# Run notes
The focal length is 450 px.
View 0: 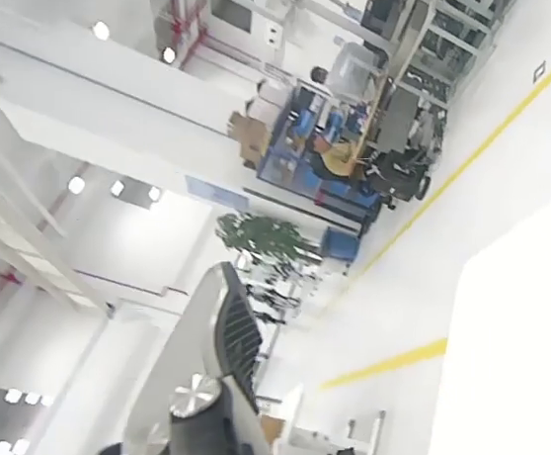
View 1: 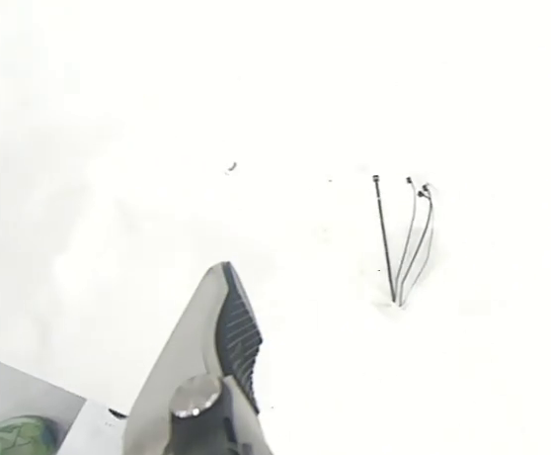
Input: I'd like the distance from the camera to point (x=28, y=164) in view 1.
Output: 1.5 feet.
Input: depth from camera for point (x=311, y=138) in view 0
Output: 17.5 feet.
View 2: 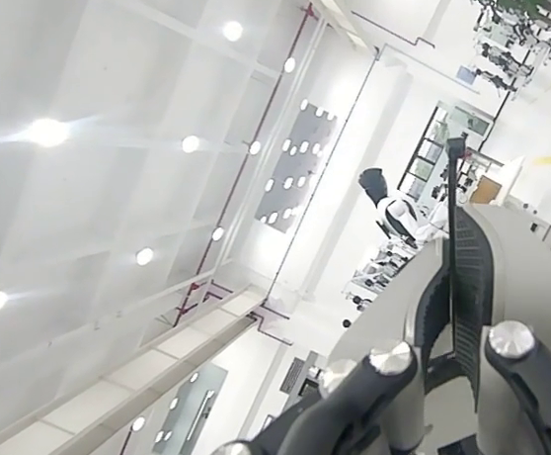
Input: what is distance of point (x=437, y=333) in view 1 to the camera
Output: 1.1 feet.
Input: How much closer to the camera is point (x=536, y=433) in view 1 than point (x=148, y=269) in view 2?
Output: 20.6 feet.
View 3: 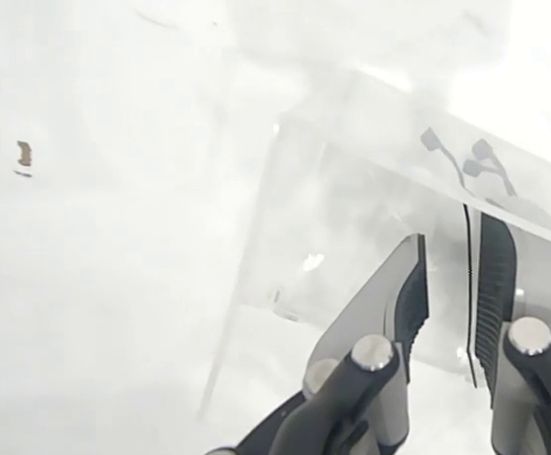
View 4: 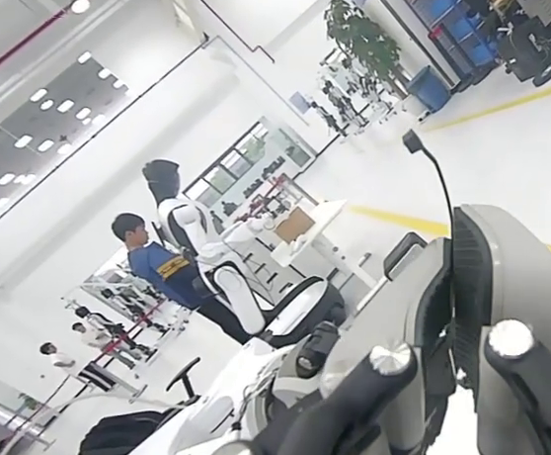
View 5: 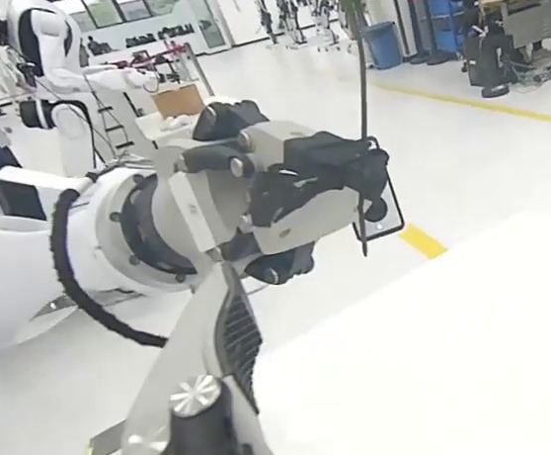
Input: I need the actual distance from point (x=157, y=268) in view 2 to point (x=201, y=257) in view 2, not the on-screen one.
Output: 2.6 feet.
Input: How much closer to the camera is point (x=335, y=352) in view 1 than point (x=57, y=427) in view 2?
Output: 18.1 feet.
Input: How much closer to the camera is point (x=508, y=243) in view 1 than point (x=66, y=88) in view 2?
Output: 14.9 feet.
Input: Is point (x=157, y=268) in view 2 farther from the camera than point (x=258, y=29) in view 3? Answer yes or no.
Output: Yes.
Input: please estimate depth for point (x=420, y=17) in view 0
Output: 12.6 feet.
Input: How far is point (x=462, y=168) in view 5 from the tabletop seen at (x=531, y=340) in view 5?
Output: 7.3 feet.
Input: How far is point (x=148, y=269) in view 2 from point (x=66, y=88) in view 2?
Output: 8.1 feet.
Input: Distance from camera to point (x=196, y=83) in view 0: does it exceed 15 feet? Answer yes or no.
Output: Yes.
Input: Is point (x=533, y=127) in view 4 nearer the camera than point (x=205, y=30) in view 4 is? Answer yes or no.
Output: Yes.
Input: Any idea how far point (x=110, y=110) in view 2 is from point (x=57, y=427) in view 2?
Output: 11.1 feet.
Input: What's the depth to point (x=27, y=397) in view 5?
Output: 7.1 feet.
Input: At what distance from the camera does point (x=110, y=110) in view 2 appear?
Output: 17.2 feet.
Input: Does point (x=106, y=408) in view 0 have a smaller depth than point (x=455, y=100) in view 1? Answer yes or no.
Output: No.
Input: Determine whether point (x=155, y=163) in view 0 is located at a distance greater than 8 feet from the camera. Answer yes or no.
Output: Yes.
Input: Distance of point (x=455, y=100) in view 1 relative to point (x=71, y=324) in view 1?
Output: 1.2 feet.
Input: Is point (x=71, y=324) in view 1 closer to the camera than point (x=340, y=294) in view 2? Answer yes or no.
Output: Yes.
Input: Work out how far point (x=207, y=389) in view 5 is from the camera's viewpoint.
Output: 0.3 feet.
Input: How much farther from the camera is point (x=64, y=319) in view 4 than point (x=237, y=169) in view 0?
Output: 3.5 feet.
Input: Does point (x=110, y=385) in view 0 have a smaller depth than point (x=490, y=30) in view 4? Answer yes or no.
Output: No.
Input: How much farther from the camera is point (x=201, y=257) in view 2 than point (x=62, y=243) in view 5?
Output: 23.2 feet.
